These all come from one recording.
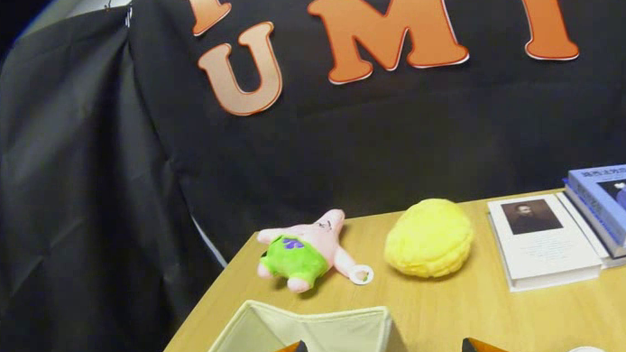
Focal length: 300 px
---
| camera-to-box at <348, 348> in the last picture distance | 26.2 cm |
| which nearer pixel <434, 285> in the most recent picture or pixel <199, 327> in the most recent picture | pixel <434, 285> in the most recent picture |
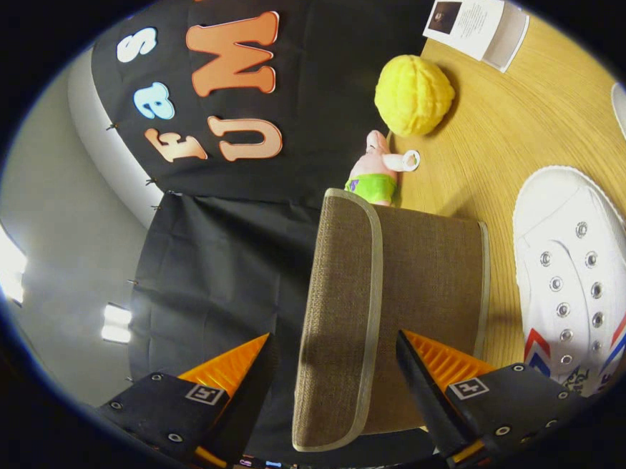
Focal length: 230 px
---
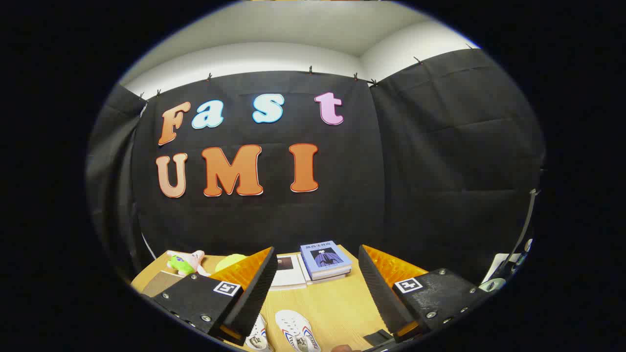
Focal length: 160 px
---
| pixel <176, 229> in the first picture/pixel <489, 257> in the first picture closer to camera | pixel <489, 257> in the first picture |
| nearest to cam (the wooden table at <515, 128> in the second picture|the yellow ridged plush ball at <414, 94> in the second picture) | the wooden table |
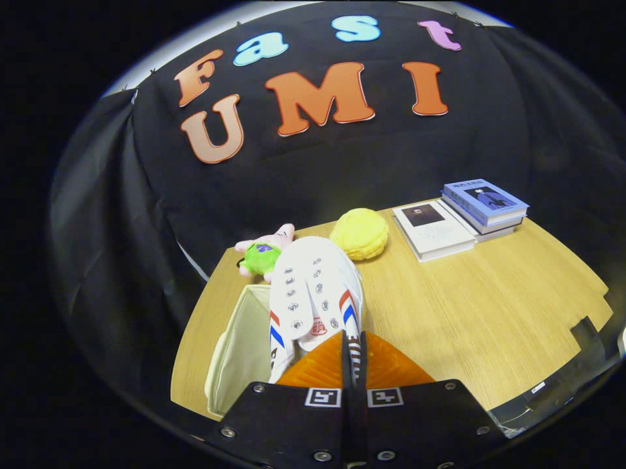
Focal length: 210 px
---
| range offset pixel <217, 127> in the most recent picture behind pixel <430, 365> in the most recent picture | 45.8 cm |
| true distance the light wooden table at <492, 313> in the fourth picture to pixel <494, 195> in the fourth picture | 41.6 cm |
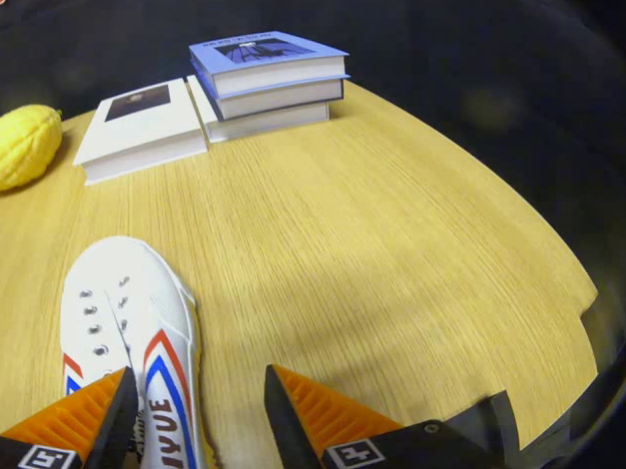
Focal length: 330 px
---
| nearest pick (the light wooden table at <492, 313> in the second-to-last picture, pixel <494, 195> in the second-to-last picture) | the light wooden table at <492, 313> in the second-to-last picture |
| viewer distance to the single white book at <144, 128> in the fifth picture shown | 35.1 cm |
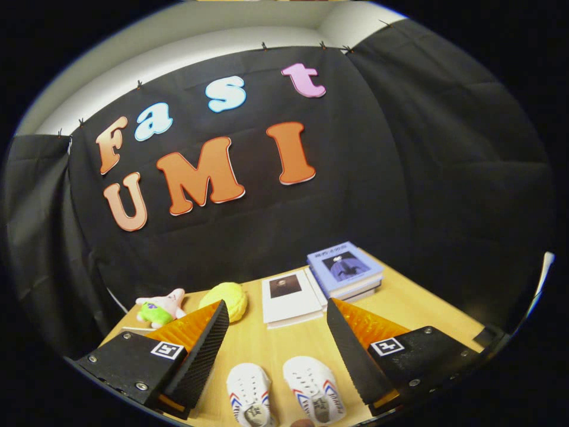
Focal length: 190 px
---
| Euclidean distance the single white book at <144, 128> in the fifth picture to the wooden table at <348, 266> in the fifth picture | 31.3 cm |
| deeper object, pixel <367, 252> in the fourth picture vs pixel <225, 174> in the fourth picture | pixel <225, 174> in the fourth picture |
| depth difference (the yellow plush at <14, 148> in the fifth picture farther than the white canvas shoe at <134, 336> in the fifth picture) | 13.4 cm |
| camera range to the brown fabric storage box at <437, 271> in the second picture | 17.5 cm |
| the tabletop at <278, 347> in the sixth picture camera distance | 35.0 cm |
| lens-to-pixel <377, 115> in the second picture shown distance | 65.8 cm |
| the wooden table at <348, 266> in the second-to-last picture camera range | 23.9 cm |
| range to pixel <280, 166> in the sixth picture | 80.7 cm |
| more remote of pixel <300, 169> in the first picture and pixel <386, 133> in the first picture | pixel <300, 169> in the first picture |
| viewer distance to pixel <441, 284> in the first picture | 42.7 cm |
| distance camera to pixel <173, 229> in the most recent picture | 78.8 cm |
